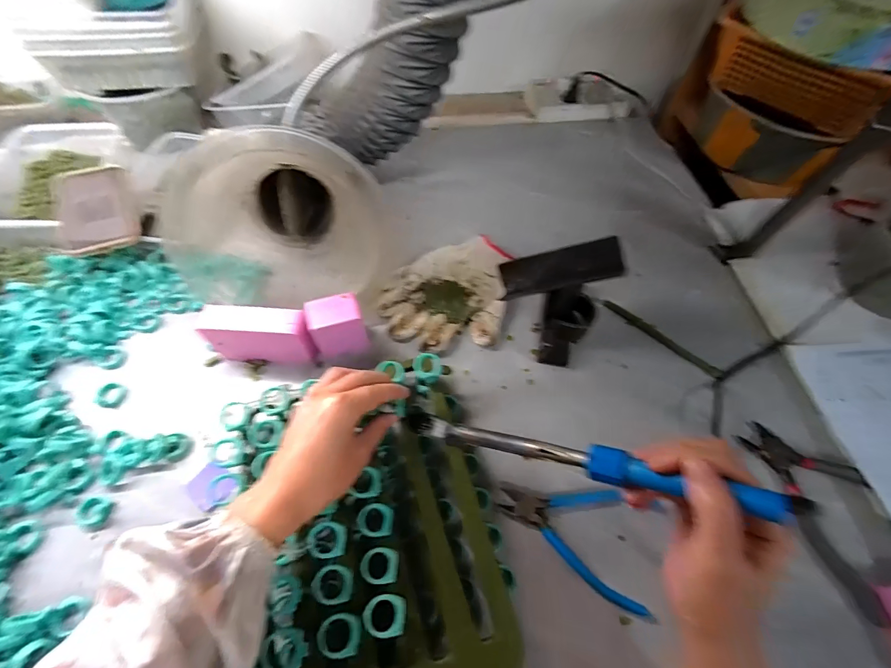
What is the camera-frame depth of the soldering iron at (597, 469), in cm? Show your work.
Edge pixels: (406, 415), (796, 513)
Physical size parallel to the image plane ≈ 31.2 cm
Size in pixels = √((796 − 406)² + (513 − 415)²) = 402 px
Focal length ≈ 410 px
Distance from the camera = focal length × physical size ÷ size in pixels = 410 × 31.2 ÷ 402 = 31.8 cm
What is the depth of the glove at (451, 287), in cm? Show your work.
Edge pixels: (377, 303), (507, 304)
Physical size parallel to the image plane ≈ 16.7 cm
Size in pixels = √((507 − 377)² + (304 − 303)²) = 130 px
Distance from the camera = focal length × physical size ÷ size in pixels = 410 × 16.7 ÷ 130 = 52.7 cm
